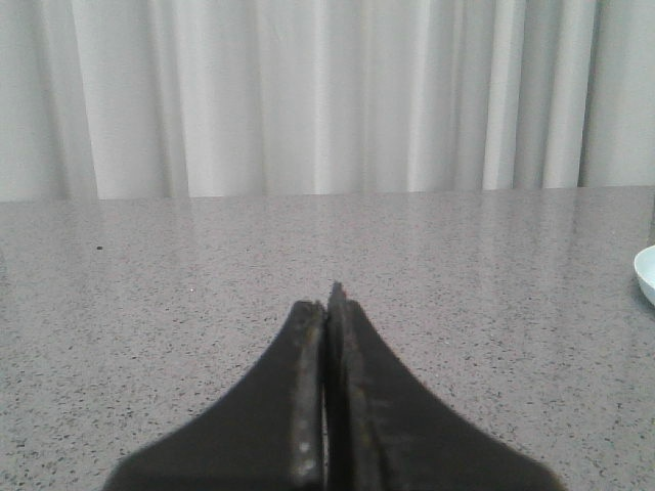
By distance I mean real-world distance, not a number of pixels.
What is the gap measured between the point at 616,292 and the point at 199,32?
552 millimetres

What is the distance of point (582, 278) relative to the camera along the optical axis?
1.353ft

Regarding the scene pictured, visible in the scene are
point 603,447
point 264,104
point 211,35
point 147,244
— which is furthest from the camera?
point 264,104

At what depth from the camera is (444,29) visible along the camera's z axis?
2.170ft

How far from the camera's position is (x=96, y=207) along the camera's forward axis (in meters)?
0.682

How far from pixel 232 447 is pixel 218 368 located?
25.3cm

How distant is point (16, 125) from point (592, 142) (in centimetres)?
81.2

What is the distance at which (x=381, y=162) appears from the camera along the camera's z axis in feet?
2.362

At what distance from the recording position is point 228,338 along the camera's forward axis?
33.5 cm

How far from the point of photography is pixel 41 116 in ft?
2.298

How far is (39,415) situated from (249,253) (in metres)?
0.247

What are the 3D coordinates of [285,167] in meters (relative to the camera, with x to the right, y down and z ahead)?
(-0.062, -0.080, 0.722)

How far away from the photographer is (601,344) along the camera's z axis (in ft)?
1.038

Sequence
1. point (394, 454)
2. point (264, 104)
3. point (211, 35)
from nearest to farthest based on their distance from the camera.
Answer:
point (394, 454)
point (211, 35)
point (264, 104)

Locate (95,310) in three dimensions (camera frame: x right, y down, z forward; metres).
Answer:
(-0.176, 0.066, 0.383)

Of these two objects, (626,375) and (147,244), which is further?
(147,244)

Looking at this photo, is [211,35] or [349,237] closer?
[349,237]

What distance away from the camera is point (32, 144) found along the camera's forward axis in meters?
0.708

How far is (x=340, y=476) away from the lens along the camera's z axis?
0.268ft

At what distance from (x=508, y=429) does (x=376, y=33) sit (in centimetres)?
54.7

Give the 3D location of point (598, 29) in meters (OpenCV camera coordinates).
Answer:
(0.367, -0.264, 0.689)

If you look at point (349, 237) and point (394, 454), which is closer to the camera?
point (394, 454)

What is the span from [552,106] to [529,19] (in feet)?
0.397
